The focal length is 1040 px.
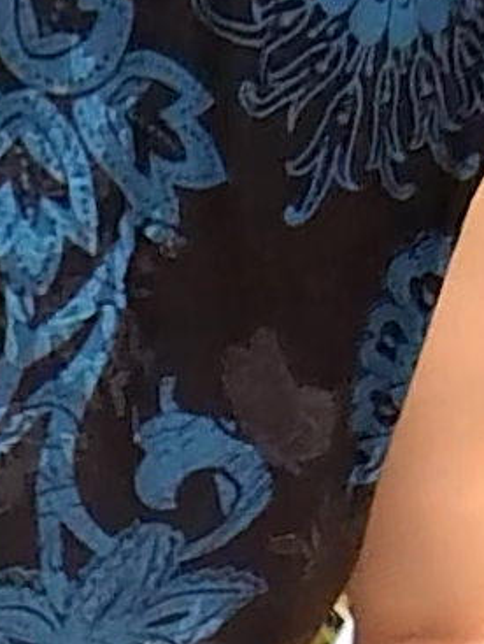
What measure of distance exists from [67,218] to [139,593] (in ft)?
0.283

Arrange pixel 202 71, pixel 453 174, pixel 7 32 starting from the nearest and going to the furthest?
pixel 7 32, pixel 202 71, pixel 453 174

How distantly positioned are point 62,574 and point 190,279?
0.065 m

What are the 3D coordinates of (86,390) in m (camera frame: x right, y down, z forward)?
(-0.029, 0.013, 0.197)

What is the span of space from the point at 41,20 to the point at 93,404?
0.068 metres

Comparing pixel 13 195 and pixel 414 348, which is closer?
pixel 13 195

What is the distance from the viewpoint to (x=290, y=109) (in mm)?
207

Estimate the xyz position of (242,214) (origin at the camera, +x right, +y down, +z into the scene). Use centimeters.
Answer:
(0.0, -2.1, 20.8)

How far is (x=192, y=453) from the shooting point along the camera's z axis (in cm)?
22.0

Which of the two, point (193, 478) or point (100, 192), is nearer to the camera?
point (100, 192)

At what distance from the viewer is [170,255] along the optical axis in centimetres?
20.4

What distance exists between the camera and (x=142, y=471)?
0.216 metres

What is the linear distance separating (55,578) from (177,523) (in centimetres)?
2.9

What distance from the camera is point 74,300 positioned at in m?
0.192

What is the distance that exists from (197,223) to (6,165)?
4.1 centimetres

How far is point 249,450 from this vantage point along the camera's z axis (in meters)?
0.225

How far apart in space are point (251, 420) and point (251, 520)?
0.084 feet

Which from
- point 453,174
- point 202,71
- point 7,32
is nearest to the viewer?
point 7,32

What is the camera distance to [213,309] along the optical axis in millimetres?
211

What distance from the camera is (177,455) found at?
0.219 m

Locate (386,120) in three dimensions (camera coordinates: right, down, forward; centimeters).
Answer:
(2.9, -4.0, 21.3)

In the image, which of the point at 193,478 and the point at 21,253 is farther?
the point at 193,478

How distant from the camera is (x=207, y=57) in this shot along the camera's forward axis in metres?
0.194
